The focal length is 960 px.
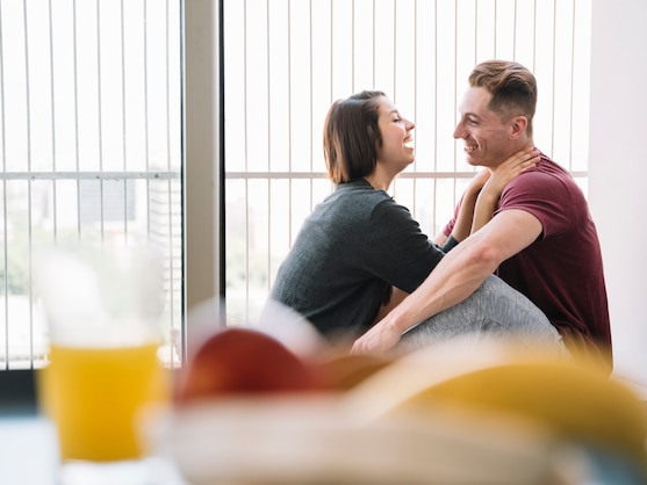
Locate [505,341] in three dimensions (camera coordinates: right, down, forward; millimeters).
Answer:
(408, 222, 2150)

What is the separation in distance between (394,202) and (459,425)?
6.62 feet

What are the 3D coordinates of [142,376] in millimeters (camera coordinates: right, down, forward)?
(-106, 78, 565)

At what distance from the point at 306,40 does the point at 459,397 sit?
3.59 m

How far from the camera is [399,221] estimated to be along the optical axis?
224 centimetres

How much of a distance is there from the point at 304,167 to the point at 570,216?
1819 mm

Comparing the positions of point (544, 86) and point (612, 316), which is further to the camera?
point (544, 86)

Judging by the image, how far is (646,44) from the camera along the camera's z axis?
2942 mm

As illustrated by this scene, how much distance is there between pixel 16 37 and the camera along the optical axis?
10.6 feet

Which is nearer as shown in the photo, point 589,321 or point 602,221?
point 589,321

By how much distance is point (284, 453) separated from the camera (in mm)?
250

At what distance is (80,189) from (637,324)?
194 centimetres

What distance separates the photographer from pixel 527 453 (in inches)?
9.5

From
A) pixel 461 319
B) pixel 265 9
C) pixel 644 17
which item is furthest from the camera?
pixel 265 9

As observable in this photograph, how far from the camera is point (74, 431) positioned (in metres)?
0.56

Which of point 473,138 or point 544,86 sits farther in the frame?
point 544,86

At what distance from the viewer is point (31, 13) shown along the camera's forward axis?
10.7 ft

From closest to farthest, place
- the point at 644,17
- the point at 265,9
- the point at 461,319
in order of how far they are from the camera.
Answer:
1. the point at 461,319
2. the point at 644,17
3. the point at 265,9

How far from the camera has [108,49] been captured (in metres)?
3.28

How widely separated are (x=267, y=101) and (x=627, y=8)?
144cm

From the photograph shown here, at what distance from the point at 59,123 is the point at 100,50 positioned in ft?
0.94

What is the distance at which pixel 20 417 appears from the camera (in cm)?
316

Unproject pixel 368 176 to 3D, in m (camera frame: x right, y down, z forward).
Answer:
(0.12, -0.17, 2.45)
